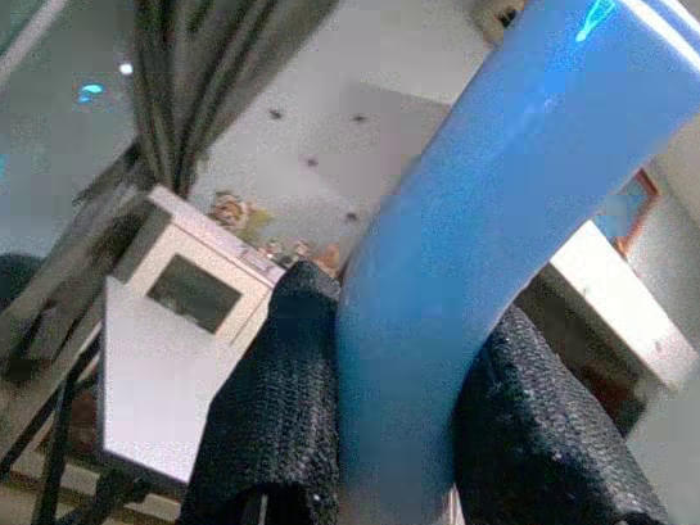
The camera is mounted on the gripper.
### Camera-to-blue handle at pixel (492, 193) range?
It's about 6.4 cm away.

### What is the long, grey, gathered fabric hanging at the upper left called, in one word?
Curtain

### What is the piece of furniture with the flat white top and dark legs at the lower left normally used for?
It is normally used for holding things on or for working or eating at.

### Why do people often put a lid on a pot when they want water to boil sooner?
The lid traps heat and steam, so the water warms up faster.

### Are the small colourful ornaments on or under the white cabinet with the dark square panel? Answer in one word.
On

### If I'm looking through this camera, how far away is point (436, 357)?
About 6.8 cm.

